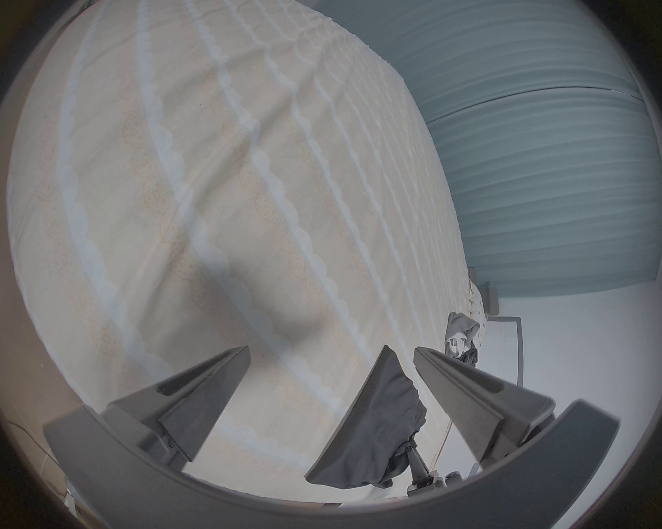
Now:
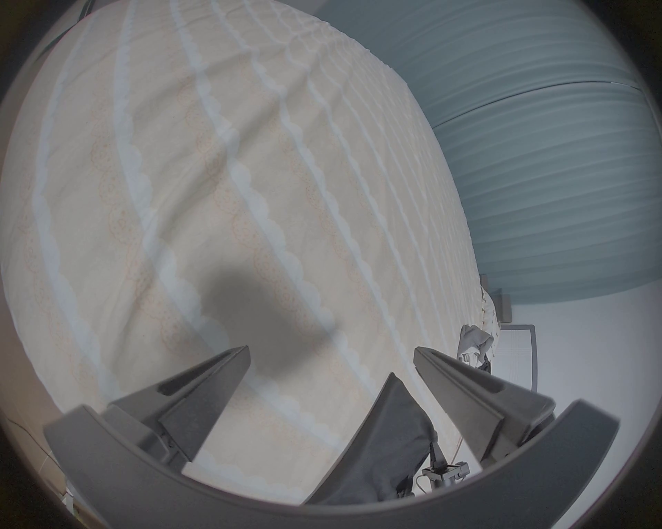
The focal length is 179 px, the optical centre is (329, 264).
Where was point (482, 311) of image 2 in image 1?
[469, 302]
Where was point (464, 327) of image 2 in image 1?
[452, 313]
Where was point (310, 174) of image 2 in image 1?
[318, 163]
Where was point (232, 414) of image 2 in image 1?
[251, 372]
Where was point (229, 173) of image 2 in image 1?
[251, 157]
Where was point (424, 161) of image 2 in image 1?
[417, 155]
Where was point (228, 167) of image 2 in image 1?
[250, 152]
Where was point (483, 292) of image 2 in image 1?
[471, 284]
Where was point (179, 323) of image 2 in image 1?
[209, 284]
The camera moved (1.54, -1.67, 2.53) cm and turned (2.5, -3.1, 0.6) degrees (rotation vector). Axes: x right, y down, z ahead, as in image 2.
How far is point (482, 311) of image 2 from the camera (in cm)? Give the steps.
In image 1: (469, 302)
Lens distortion: too large to triangulate
Depth ≈ 97.5 cm
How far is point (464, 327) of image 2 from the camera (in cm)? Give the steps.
In image 1: (452, 313)
Lens distortion: too large to triangulate
Depth ≈ 54.7 cm
